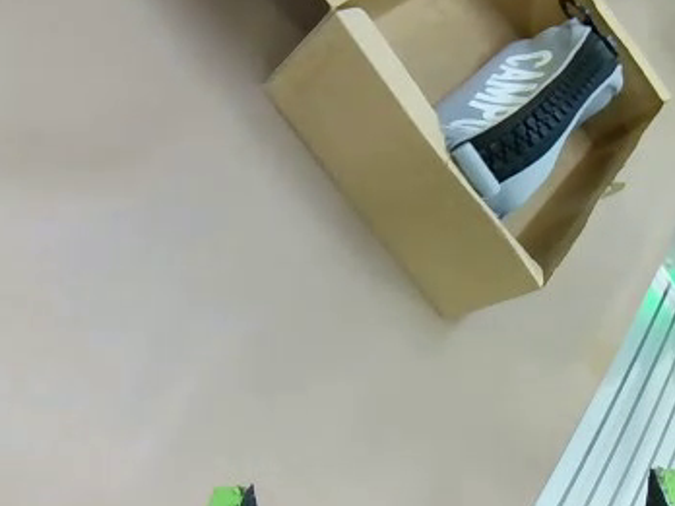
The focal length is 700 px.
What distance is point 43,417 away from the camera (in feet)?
0.981

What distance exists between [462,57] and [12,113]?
0.322 metres

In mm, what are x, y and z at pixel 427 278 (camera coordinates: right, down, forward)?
(53, 15, 415)

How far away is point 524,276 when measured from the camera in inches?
14.26

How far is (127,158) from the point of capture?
35.6cm

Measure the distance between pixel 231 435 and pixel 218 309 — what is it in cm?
6.5

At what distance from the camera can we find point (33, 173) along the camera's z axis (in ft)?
1.076

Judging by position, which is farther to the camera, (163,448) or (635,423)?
(635,423)

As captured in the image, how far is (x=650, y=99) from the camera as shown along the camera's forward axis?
0.490 meters

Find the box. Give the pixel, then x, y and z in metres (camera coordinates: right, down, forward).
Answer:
[400,154], at (0.033, -0.052, 0.367)

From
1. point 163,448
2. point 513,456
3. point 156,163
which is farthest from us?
point 513,456

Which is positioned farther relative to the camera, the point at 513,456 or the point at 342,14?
the point at 513,456

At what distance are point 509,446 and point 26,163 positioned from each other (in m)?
0.328

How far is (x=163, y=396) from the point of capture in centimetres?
33.1

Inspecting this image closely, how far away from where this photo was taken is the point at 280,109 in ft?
1.350

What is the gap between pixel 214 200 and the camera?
0.375 metres

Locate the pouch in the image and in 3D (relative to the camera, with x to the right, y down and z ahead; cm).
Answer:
[526, 117], at (10.1, -7.4, 36.8)

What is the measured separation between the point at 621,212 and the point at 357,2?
30.7 cm

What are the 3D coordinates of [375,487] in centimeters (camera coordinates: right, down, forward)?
(2.0, 12.9, 37.2)
